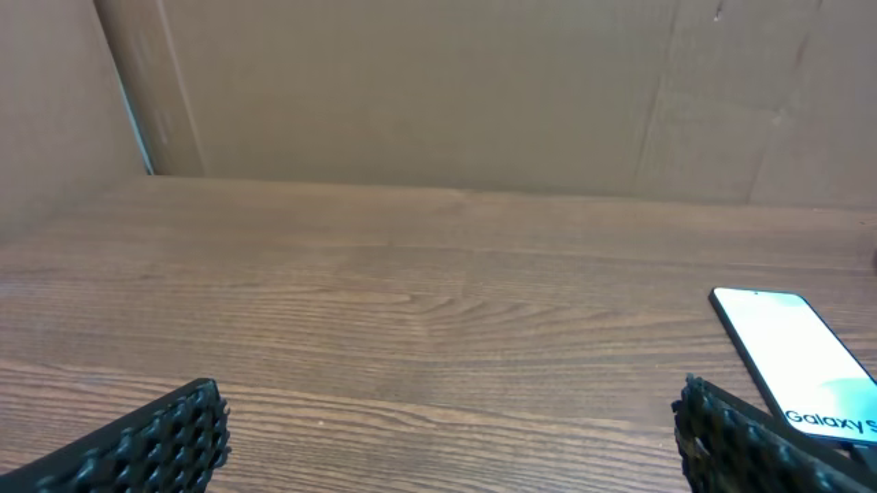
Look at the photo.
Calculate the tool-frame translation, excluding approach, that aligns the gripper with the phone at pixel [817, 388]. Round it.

26 cm to the right, then 15 cm down

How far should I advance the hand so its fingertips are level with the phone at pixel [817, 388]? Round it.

16 cm

